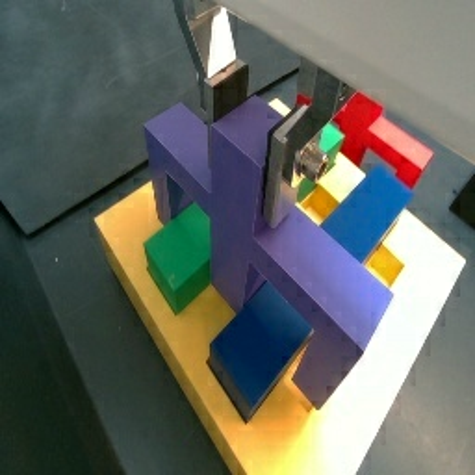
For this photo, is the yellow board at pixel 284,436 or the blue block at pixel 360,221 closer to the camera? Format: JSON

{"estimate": "yellow board"}

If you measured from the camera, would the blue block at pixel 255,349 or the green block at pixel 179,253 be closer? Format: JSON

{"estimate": "blue block"}

